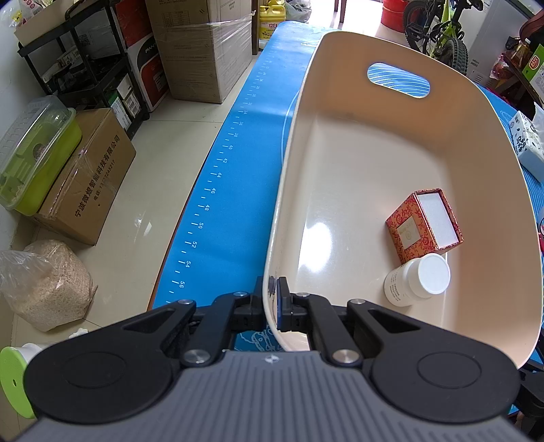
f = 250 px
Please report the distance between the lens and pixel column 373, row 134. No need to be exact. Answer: Approximately 288 mm.
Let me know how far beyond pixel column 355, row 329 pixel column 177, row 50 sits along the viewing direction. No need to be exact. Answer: 627 mm.
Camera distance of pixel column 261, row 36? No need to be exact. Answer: Depth: 1088 mm.
